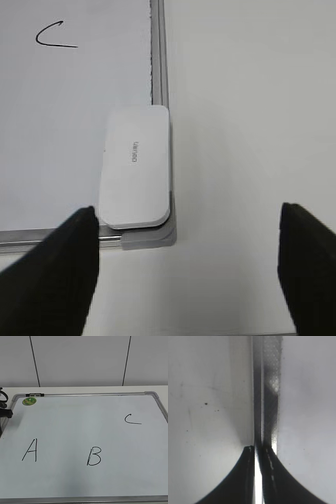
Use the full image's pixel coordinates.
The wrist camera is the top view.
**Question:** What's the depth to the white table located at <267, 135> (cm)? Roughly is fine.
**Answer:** 40cm.

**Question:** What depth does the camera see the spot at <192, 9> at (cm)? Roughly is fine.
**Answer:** 52cm.

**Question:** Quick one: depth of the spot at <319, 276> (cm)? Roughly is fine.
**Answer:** 9cm.

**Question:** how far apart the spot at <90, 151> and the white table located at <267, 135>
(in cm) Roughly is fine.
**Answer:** 19cm.

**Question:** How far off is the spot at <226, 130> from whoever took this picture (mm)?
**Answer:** 407mm.

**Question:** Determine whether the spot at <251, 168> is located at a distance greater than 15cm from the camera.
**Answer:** Yes.

